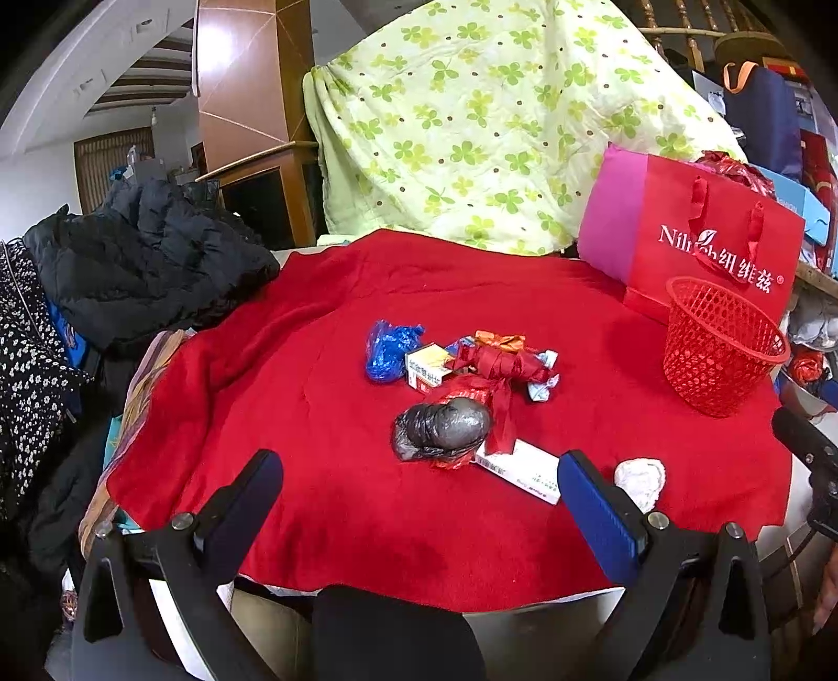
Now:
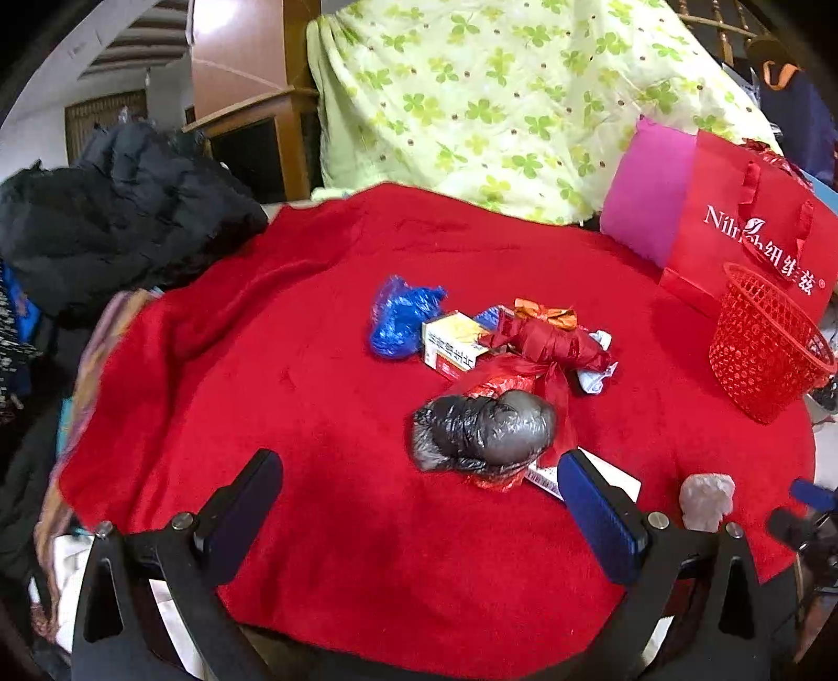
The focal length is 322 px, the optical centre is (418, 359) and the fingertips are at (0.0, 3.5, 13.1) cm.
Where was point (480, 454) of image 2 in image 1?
[437, 443]
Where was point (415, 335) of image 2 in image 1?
[399, 363]
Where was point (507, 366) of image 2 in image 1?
[464, 383]
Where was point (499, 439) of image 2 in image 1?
[446, 429]
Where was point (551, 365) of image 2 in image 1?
[500, 380]
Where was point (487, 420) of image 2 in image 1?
[439, 417]
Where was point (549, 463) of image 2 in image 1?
[492, 450]
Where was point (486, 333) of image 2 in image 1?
[451, 359]
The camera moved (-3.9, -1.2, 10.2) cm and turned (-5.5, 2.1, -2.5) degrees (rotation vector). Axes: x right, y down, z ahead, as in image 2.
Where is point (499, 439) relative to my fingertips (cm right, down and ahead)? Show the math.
Match in image 1: (446, 429)
Lens distortion: small
Without the rotation = (446, 429) rotated by (5.5, -2.1, 2.5) degrees = (431, 398)
Shift in x = 431 - 499 = -68 px
Pixels from centre = 431 - 418 = 13 px
Depth = (focal length * move right - pixels from centre * move ahead) / shift = (322 * (-3.9) - 13 * 10.2) / (-68) = (-1255.8 - 132.6) / (-68) = -1388.4 / (-68) = 20.4 cm
Right of the camera ~ 5.4 cm
Down from the camera ~ 5.3 cm
Offset = (right, down, depth) - fingertips = (5.4, 5.3, 20.4) - (0.0, 3.5, 13.1) = (5.4, 1.8, 7.3) cm
Between the fingers? no
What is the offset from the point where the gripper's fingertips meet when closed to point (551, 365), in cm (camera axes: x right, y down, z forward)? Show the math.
Match in image 1: (500, 380)
Lens distortion: too large to triangulate
Depth ~ 27.7 cm
Right of the camera ~ 12.1 cm
Down from the camera ~ 0.6 cm
Offset = (right, down, depth) - fingertips = (12.1, 0.6, 27.7) - (0.0, 3.5, 13.1) = (12.1, -2.9, 14.6) cm
Between the fingers? no
